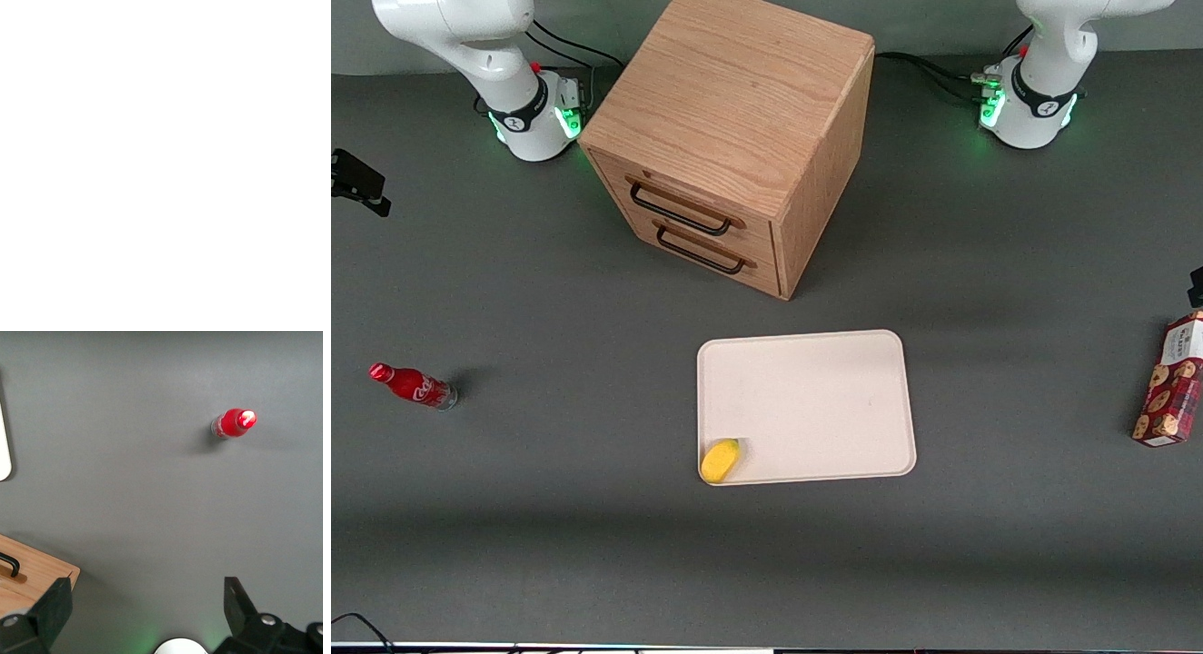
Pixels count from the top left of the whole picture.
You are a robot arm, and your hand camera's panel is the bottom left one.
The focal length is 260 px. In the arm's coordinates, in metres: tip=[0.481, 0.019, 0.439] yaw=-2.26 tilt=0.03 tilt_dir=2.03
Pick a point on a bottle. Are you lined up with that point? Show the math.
Bottle: pixel (233, 423)
Spot straight below the gripper: (160, 486)
Gap right in the image ≈ 0.125 m
Gap up in the image ≈ 0.120 m
Image right, in the arm's axes = (cos(yaw), sin(yaw)) = (cos(-2.26), sin(-2.26)) = (-0.636, -0.772)
Image up, in the arm's axes = (-sin(yaw), cos(yaw)) = (0.772, -0.636)
Move = gap right × image right + gap up × image up = 0.125 × (-0.636, -0.772) + 0.120 × (0.772, -0.636) = (0.013, -0.173) m
Target = tip + move = (0.481, 0.019) + (0.013, -0.173) = (0.494, -0.154) m
Distance to move = √(0.013² + (-0.173)²) = 0.173 m
Lined up (within 0.02 m)? 0.173 ≥ 0.02, so no
